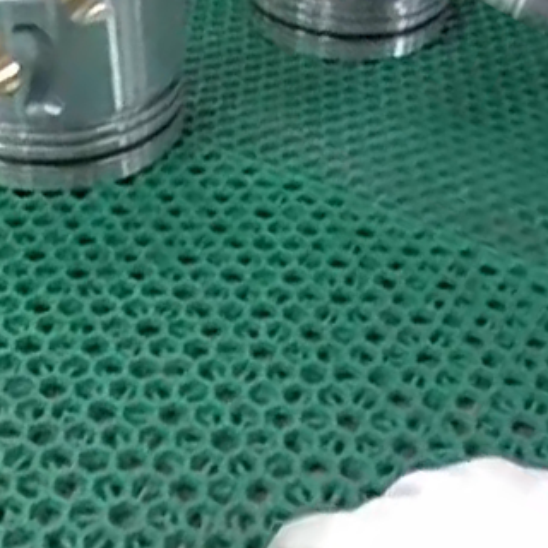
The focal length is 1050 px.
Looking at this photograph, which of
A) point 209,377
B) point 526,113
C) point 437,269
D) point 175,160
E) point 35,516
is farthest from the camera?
point 526,113

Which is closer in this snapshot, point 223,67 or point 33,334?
point 33,334

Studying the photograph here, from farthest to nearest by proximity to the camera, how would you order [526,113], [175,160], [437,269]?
[526,113] → [175,160] → [437,269]

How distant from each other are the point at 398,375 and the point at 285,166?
132mm

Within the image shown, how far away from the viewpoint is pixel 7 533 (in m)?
0.318

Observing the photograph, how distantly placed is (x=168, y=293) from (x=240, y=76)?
0.175 meters

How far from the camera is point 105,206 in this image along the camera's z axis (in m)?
0.442

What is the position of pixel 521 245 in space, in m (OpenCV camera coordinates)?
(0.104, -0.012, 0.437)

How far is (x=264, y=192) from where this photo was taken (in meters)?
0.450

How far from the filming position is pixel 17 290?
400 millimetres

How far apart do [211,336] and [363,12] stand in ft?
0.769

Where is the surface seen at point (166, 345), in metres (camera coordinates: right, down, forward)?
(-0.039, 0.026, 0.380)

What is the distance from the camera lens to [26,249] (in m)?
0.419

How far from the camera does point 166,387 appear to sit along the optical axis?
1.196 feet

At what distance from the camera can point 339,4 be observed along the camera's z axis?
0.534 m

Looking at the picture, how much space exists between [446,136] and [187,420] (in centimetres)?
22.1

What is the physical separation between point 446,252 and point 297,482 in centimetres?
13.3

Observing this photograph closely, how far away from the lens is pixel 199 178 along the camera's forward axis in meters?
0.457

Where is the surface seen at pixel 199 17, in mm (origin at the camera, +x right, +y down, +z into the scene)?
(-42, -144, 593)

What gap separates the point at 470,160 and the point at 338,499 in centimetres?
21.2

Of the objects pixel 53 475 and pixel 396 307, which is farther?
pixel 396 307

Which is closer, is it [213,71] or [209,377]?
[209,377]

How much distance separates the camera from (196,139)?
1.580 feet
